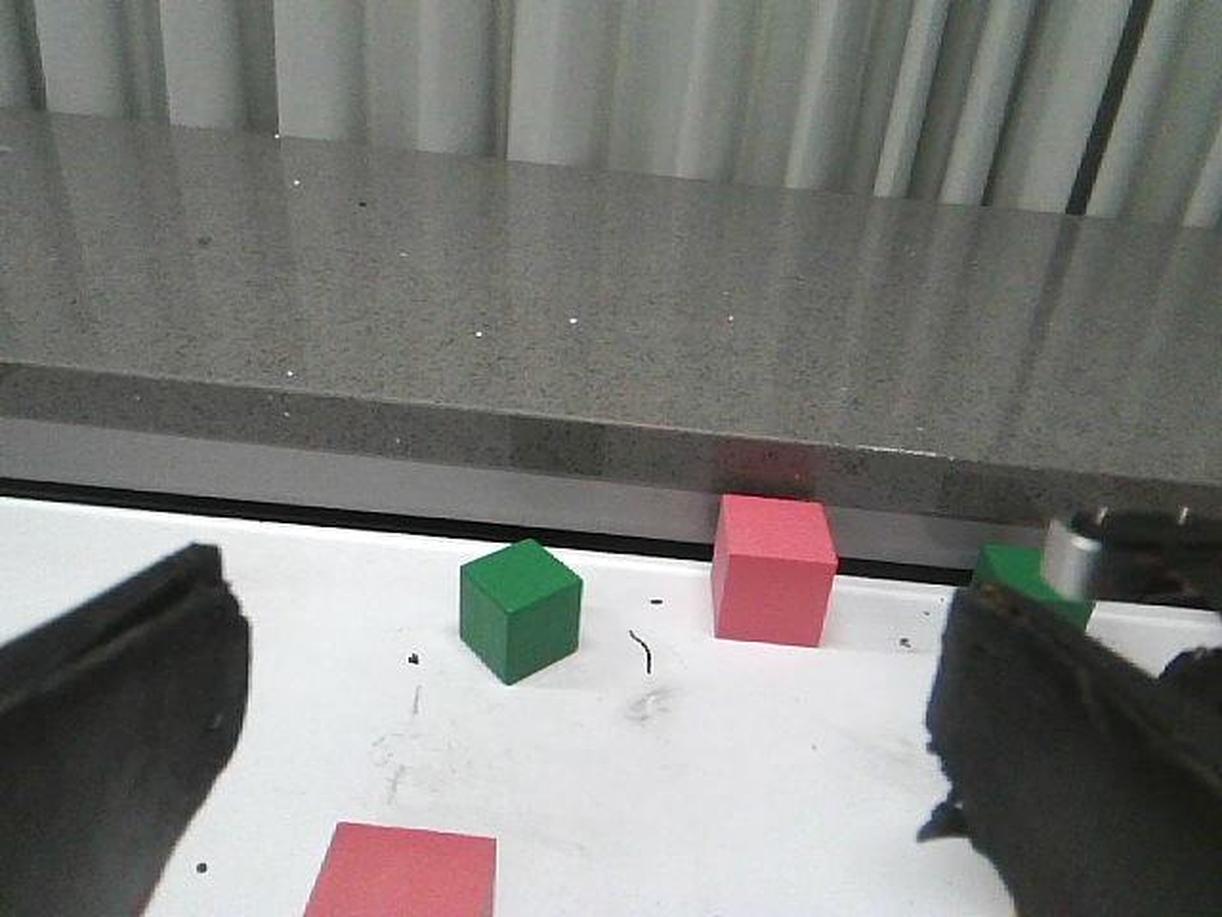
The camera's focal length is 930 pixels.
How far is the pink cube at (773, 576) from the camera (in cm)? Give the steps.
Physical size ≈ 8.1 cm
Edge pixels: (768, 640), (781, 499)
Size in the image = sqrt((781 - 768)^2 + (640 - 499)^2) = 142 px
Depth = focal length * physical size / size in the image = 930 * 8.1 / 142 = 53.0 cm
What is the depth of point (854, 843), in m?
0.422
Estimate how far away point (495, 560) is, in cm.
50.1
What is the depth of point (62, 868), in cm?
6.9
